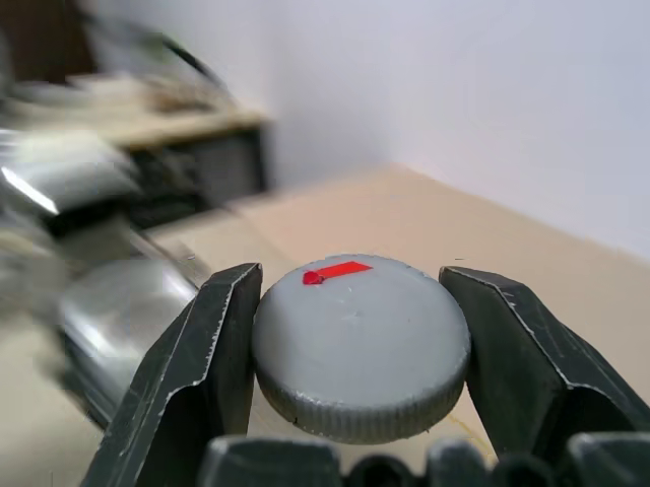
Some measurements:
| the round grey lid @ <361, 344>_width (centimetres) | 4.4 |
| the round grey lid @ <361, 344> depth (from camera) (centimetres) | 7.9 |
